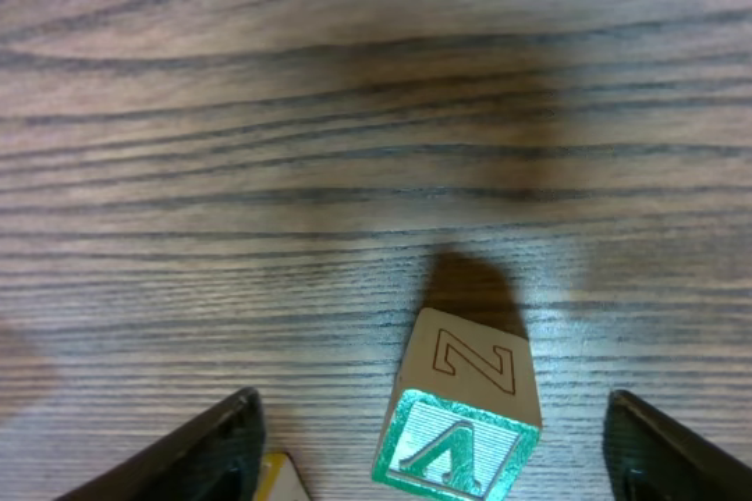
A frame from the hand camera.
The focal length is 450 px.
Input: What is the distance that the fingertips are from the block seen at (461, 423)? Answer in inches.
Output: 0.3 inches
